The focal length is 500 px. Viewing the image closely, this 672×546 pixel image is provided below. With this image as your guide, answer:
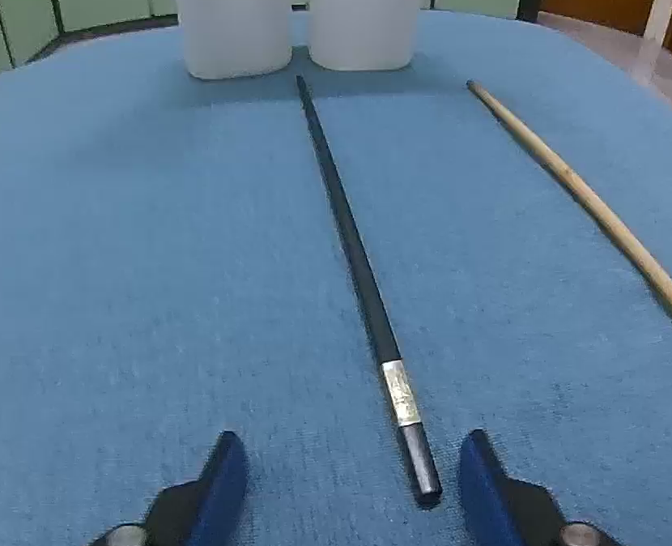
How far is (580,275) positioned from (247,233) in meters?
0.13

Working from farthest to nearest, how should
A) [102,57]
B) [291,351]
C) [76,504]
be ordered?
[102,57], [291,351], [76,504]

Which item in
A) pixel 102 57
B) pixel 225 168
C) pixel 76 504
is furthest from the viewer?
pixel 102 57

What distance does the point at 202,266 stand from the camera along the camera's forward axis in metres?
0.17

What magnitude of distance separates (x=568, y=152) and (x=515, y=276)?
0.11m

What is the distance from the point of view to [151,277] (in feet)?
0.55

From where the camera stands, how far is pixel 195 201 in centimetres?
19.5

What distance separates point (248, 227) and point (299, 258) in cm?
2.6

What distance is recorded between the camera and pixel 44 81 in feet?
0.99

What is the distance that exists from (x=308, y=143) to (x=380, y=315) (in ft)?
0.35

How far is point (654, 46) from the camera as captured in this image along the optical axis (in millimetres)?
2158

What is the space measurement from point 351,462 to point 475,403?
0.04 m

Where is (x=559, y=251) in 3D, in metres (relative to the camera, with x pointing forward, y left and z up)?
(0.179, -0.087, 0.009)

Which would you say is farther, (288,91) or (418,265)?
(288,91)

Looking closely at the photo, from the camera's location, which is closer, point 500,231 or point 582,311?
point 582,311

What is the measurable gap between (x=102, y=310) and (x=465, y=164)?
164mm

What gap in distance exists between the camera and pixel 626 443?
12.3 centimetres

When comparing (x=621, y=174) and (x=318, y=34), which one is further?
(x=318, y=34)

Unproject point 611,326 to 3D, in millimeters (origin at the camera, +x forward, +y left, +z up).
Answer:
(154, -96, -17)

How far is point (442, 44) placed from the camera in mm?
331

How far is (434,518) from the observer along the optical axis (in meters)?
0.11

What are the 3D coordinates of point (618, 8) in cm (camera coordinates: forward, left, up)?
(217.4, -156.1, 152.7)

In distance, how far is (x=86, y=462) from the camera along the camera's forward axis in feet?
0.39
